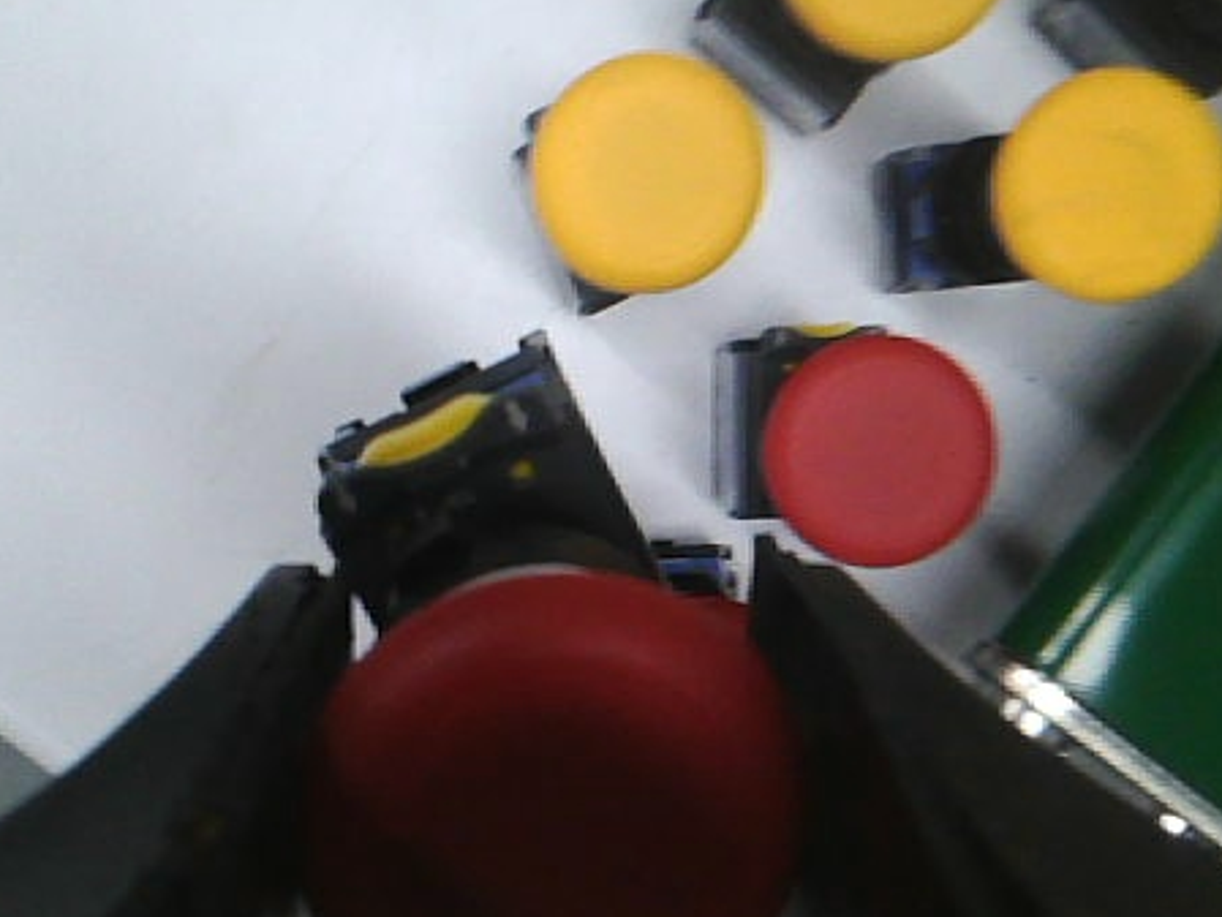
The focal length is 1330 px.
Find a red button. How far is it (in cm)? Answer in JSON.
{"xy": [877, 461], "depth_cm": 21.6}
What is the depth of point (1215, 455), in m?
0.23
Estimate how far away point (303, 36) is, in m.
0.28
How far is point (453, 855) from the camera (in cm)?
9.7
